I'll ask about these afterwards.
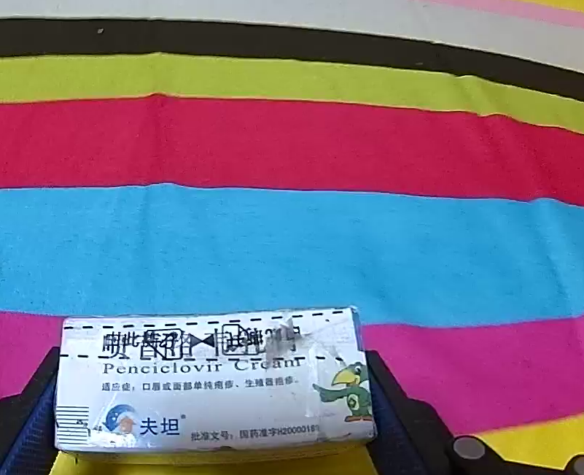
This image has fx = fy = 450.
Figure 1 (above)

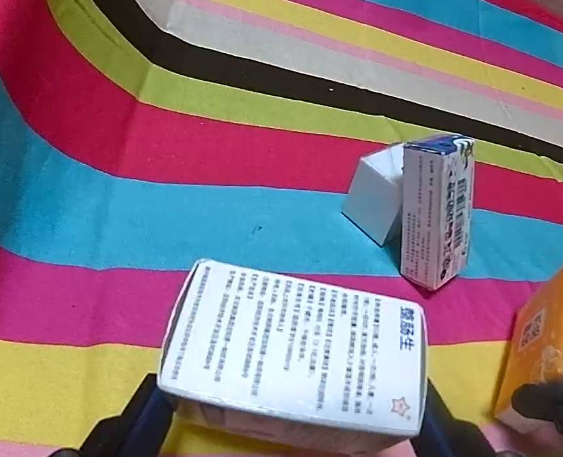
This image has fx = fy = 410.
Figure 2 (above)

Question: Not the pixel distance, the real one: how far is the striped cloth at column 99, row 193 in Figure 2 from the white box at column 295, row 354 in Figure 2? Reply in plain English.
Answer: The segment joining the striped cloth at column 99, row 193 in Figure 2 and the white box at column 295, row 354 in Figure 2 has a length of 6.0 inches.

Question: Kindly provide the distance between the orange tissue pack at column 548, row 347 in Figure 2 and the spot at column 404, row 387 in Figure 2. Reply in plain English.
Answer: The vector from the orange tissue pack at column 548, row 347 in Figure 2 to the spot at column 404, row 387 in Figure 2 has a length of 3.5 inches.

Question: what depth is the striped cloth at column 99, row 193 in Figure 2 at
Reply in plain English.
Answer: The estimated depth of the striped cloth at column 99, row 193 in Figure 2 from the camera is 7.8 inches.

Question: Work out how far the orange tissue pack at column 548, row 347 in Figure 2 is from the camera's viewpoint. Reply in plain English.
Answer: Along the camera's viewing axis, the orange tissue pack at column 548, row 347 in Figure 2 is 5.2 inches out.

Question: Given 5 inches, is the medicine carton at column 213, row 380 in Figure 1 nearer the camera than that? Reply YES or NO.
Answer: YES

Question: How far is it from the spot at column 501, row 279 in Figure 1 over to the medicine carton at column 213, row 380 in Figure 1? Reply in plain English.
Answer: Taking depth into account, the spot at column 501, row 279 in Figure 1 and the medicine carton at column 213, row 380 in Figure 1 are 5.1 inches apart.

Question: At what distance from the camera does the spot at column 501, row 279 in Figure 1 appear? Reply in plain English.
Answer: The depth of the spot at column 501, row 279 in Figure 1 is 6.7 inches.

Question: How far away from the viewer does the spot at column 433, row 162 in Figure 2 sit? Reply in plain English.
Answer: Measured from the camera, the spot at column 433, row 162 in Figure 2 is 6.4 inches away.

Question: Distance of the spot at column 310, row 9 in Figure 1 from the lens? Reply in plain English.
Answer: The distance between the lens and the spot at column 310, row 9 in Figure 1 is 11.2 inches.

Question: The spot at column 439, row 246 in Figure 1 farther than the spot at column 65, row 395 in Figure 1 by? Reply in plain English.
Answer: The additional distance from the camera to the spot at column 439, row 246 in Figure 1, beyond the spot at column 65, row 395 in Figure 1, is 3.6 inches.

